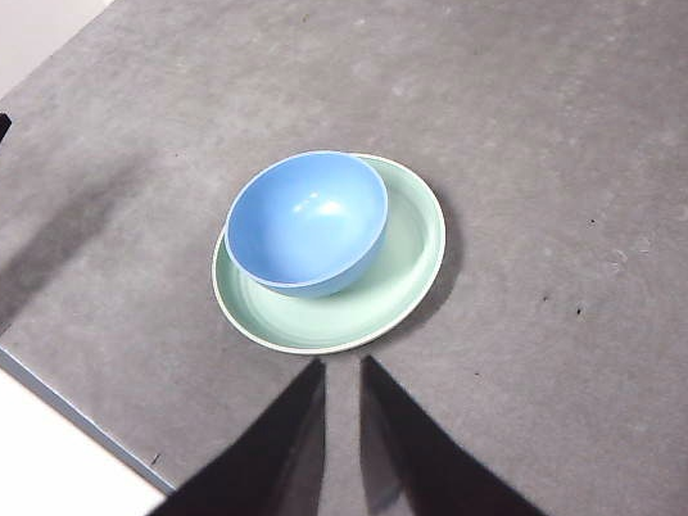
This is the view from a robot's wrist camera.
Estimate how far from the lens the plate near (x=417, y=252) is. Approx. 47.6 centimeters
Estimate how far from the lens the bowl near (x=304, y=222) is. Approx. 50.6 centimeters
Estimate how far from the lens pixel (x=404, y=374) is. Approx. 42.6 centimeters
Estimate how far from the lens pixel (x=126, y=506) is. Approx. 42.0 centimeters
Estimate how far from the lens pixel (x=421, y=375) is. Approx. 42.3 centimeters
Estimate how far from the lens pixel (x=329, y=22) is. Approx. 69.4 centimeters
